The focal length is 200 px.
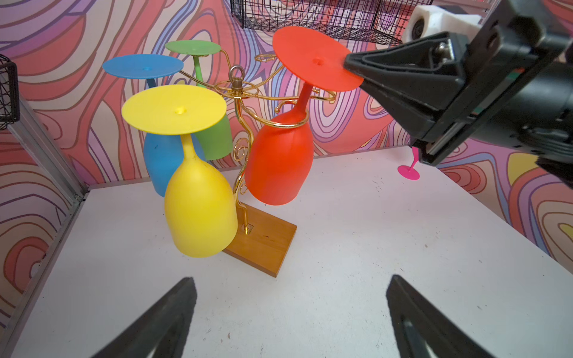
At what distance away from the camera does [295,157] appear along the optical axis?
214 millimetres

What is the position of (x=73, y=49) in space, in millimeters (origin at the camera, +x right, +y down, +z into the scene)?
(-428, -234, 398)

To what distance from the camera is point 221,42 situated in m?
0.47

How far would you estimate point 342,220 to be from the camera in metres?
0.54

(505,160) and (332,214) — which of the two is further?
(505,160)

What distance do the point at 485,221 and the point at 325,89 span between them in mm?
734

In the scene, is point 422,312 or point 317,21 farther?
point 317,21

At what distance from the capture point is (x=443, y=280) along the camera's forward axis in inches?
17.47

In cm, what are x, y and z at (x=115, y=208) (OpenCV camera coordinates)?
(-42.6, 7.5, 49.1)

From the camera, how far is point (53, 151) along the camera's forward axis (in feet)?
1.54

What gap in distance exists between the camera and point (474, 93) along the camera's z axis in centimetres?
12.2

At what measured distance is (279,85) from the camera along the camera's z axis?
580 millimetres

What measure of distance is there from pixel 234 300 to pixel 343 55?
0.40 metres

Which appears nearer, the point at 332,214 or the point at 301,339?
the point at 301,339

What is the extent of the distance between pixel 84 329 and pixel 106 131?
0.40 m

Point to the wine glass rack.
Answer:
(237, 89)

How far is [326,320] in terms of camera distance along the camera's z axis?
0.37 m

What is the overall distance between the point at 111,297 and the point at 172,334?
41.4cm
